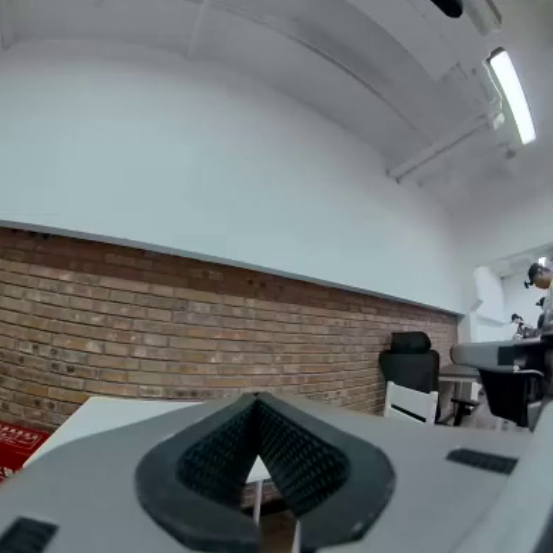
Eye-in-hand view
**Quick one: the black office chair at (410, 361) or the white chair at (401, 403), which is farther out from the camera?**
the black office chair

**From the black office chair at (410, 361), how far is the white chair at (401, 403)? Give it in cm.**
70.1 cm

